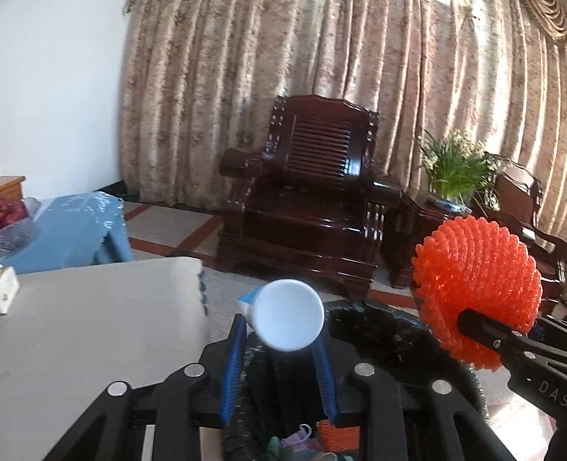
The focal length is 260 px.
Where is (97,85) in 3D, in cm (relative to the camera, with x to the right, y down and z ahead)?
(-156.6, -129.0, 154.2)

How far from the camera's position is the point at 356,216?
4.297ft

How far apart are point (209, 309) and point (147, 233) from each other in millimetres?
876

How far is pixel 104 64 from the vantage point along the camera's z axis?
1522 mm

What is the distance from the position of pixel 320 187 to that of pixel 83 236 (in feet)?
4.406

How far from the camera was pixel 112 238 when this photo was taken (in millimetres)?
869

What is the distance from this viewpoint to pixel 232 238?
1244 mm

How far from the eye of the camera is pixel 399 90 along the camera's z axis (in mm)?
1494

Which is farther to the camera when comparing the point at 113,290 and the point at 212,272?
the point at 212,272

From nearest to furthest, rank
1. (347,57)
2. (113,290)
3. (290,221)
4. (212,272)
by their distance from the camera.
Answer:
(113,290)
(290,221)
(212,272)
(347,57)

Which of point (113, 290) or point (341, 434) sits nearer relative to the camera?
point (341, 434)

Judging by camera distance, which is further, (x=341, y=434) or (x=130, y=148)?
(x=130, y=148)

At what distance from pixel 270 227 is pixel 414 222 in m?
0.748

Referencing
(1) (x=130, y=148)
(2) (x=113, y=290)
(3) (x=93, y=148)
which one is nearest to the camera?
(2) (x=113, y=290)

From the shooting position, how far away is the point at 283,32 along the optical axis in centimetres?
148.5

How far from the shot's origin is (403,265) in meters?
1.322

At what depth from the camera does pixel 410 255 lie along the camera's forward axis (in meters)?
1.298

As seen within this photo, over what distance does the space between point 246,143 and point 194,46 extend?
96.3cm

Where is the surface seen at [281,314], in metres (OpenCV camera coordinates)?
(-0.001, 0.029, 0.087)

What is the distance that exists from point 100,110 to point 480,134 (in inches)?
122.57

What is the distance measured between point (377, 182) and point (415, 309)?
68.7 centimetres

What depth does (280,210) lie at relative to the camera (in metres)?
1.243

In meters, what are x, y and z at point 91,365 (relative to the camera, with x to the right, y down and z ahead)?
(-0.243, 0.163, 0.227)
